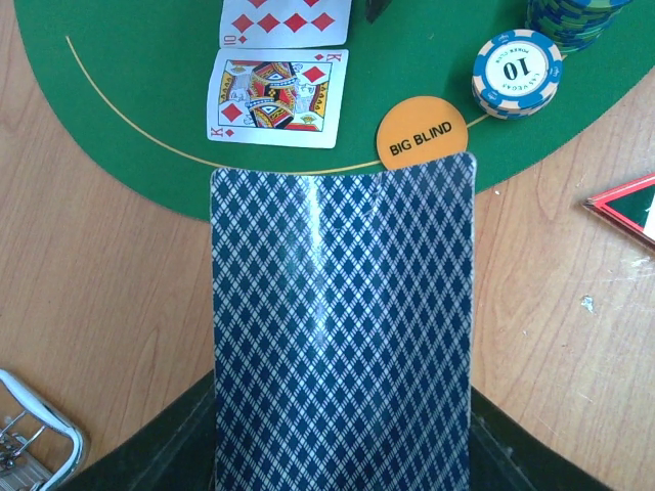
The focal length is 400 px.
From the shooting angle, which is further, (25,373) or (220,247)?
(25,373)

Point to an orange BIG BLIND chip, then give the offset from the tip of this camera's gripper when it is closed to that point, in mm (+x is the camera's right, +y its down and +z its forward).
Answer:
[422, 133], offset (52, -97, 124)

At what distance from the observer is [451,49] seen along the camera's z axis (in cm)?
22.2

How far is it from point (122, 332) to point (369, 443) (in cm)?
22.9

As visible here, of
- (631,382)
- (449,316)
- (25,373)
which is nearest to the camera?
(449,316)

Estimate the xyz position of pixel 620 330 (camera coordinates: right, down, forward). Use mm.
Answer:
(145, 41, 193)

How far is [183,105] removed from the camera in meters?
0.26

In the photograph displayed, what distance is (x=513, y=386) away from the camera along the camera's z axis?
0.20 m

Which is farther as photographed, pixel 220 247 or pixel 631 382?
pixel 631 382

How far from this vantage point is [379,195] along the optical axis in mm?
82

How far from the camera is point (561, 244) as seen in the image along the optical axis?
0.20 metres

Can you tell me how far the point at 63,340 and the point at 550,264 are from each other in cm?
30.6

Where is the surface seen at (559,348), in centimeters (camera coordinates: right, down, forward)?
(11.8, 5.1, 19.9)

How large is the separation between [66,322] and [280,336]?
0.26 meters

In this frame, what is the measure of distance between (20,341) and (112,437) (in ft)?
0.32

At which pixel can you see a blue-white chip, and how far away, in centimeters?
(517, 71), 19.1 centimeters

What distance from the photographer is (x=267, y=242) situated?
80 mm

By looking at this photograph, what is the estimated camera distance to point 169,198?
25.8 cm

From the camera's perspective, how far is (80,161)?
28.1 cm
